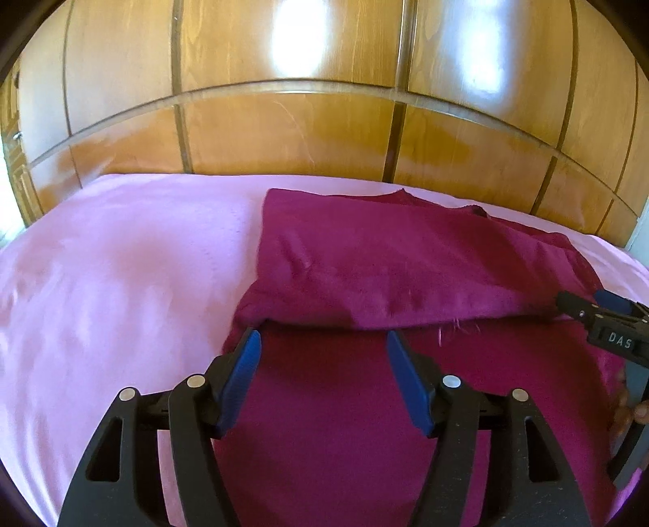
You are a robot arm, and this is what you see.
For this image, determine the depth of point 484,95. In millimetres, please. The camera is 282 millimetres from point 484,95.
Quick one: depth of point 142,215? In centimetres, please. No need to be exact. Roughly 27 centimetres.
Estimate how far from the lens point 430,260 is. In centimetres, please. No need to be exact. It's roughly 17 centimetres from the lens.
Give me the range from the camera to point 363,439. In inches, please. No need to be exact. It's roughly 4 inches from the lens.
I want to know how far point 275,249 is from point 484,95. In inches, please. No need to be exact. Looks like 17 inches.
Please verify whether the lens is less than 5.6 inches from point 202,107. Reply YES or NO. NO.
